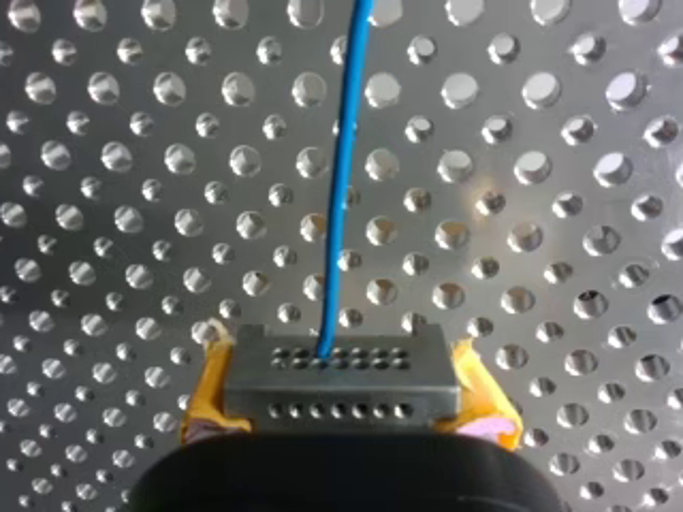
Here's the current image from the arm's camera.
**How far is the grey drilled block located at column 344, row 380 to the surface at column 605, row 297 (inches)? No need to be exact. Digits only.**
4

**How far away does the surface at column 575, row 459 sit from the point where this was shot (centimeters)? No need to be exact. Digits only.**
21

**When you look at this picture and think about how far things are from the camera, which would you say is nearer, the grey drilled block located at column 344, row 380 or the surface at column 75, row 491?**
grey drilled block located at column 344, row 380

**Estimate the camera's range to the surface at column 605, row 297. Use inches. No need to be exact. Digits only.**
7

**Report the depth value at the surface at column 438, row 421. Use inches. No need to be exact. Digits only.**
4

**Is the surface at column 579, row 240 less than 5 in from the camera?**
no

